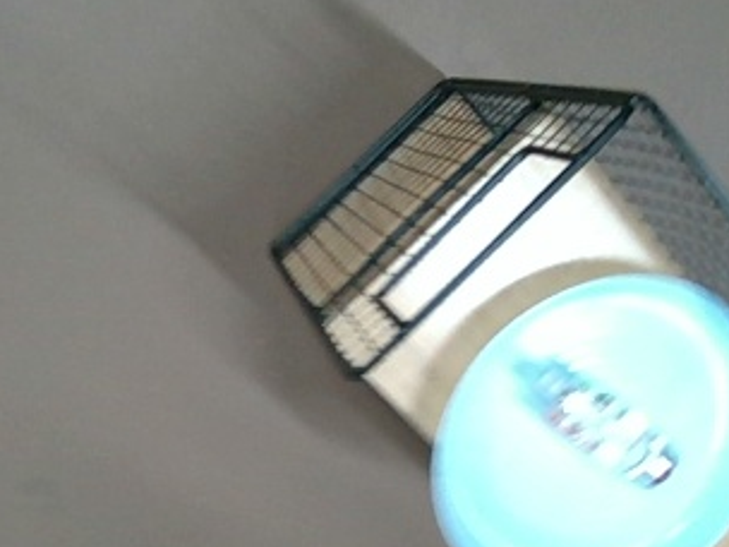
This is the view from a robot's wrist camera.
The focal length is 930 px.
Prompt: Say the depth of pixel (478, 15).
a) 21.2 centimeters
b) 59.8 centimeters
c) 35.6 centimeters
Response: b)

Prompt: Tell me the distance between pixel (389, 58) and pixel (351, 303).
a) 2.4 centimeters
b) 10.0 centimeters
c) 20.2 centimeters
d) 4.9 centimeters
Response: c)

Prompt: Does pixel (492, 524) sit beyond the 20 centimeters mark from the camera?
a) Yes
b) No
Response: a)

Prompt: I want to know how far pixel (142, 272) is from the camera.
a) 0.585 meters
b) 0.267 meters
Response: a)

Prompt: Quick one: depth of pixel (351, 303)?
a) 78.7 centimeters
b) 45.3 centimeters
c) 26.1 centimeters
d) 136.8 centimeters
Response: b)

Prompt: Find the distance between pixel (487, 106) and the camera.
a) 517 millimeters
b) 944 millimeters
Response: a)

